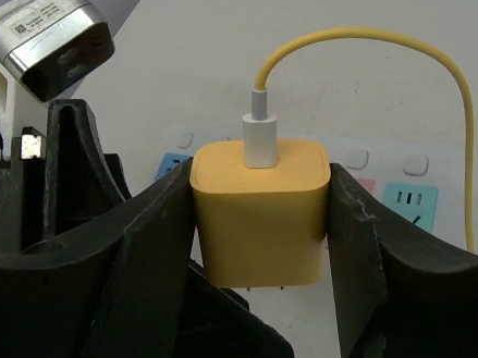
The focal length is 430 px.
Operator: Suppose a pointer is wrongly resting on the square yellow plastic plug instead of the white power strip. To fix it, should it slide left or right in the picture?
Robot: right
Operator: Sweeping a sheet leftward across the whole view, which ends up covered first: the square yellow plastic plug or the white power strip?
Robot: the white power strip
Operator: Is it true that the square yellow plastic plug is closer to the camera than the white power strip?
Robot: yes
